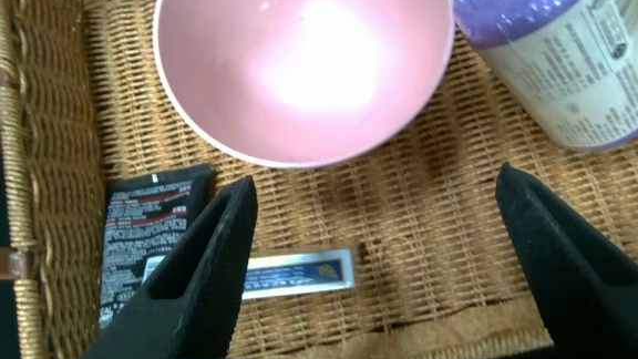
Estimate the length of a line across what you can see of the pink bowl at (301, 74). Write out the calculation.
Real size ≈ 13.5 cm
Edges: (162, 81), (439, 81)
Size in the image = 439 - 162 = 277 px
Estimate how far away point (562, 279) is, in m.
0.085
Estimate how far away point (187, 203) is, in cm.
22.8
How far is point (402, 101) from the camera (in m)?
0.197
